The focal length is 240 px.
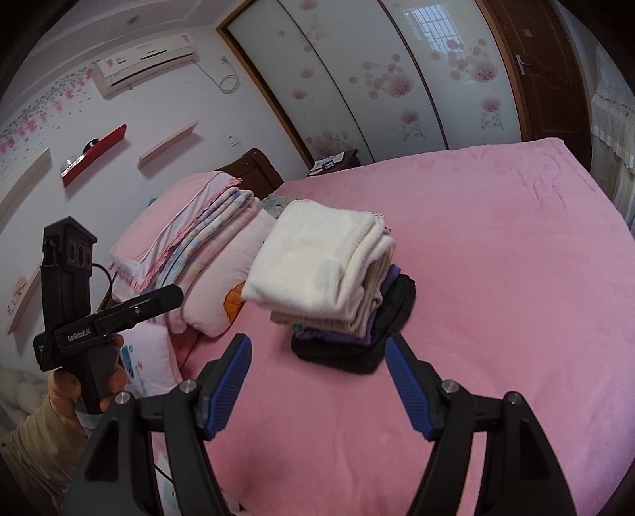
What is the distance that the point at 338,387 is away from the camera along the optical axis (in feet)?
1.748

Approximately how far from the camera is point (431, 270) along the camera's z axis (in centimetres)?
64.5

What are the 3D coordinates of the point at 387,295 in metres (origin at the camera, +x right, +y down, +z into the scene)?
(0.165, 0.054, 0.570)

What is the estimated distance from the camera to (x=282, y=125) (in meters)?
2.037

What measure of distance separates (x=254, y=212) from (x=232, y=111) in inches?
52.25

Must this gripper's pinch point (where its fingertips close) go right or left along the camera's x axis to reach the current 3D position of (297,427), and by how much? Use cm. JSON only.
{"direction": "left", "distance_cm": 5.5}

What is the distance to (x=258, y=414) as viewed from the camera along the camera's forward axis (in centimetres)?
56.8

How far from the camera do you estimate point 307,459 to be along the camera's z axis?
42.7cm

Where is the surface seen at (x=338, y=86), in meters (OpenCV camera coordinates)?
(0.159, -1.549, 1.583)

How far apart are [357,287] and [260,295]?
0.206m

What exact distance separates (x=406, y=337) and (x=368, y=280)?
176 millimetres

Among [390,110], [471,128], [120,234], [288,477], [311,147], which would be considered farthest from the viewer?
[311,147]

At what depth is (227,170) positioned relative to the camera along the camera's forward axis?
1539 millimetres

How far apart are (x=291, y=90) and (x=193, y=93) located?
0.896 meters

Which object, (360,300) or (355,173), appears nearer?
(360,300)

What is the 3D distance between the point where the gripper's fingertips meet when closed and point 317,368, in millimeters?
517

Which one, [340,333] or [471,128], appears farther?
[471,128]

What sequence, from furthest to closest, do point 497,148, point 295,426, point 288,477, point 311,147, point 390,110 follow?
point 311,147, point 390,110, point 497,148, point 295,426, point 288,477

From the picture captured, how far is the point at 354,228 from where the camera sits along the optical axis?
562 mm

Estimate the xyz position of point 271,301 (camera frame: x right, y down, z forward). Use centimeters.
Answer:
(-10.2, 6.1, 50.4)

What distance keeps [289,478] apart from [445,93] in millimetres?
2234

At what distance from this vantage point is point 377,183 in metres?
1.190

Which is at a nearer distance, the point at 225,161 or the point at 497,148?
the point at 497,148

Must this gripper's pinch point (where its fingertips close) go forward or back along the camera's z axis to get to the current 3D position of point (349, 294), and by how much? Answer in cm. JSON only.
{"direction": "forward", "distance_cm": 32.3}

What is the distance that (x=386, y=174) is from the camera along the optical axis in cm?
121.6

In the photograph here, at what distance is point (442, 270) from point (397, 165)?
87.0 centimetres

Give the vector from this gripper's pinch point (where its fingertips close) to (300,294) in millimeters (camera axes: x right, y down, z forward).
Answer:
(-38, 7, 346)
